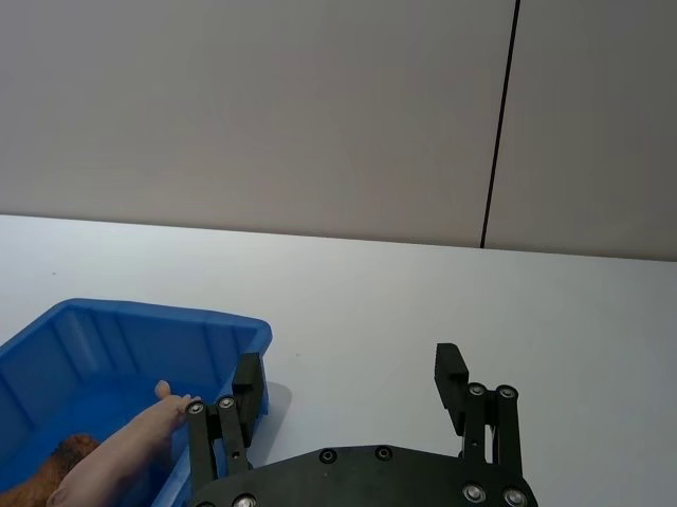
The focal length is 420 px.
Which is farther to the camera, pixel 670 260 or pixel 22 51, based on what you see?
pixel 22 51

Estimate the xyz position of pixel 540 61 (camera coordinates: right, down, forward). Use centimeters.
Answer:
(20.3, -19.2, 41.2)

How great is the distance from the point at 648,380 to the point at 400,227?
30.1 centimetres

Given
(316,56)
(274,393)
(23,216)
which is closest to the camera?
(274,393)

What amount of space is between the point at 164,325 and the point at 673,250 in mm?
539

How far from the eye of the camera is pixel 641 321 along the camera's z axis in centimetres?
38.9

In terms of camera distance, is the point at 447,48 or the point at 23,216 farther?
the point at 23,216

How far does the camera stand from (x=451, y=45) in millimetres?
424

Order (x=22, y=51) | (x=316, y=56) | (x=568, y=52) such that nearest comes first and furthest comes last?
1. (x=568, y=52)
2. (x=316, y=56)
3. (x=22, y=51)

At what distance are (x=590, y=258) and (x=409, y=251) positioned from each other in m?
0.21

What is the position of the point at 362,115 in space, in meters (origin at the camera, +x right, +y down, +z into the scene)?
(0.030, -0.159, 0.479)

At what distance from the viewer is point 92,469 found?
0.691 feet

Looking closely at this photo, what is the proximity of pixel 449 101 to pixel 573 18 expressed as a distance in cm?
13.2

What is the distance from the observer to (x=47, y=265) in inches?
20.63

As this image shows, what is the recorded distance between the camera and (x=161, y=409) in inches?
9.96

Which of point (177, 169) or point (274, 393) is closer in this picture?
point (274, 393)

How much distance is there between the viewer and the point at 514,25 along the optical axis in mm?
404

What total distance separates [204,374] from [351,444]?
0.415 ft

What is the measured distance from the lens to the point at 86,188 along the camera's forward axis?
2.023ft

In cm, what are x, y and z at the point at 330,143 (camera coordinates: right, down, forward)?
(-0.7, -13.4, 50.4)

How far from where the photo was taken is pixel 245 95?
0.50 m

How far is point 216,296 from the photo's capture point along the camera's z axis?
0.45 meters

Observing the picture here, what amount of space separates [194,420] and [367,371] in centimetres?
22.5
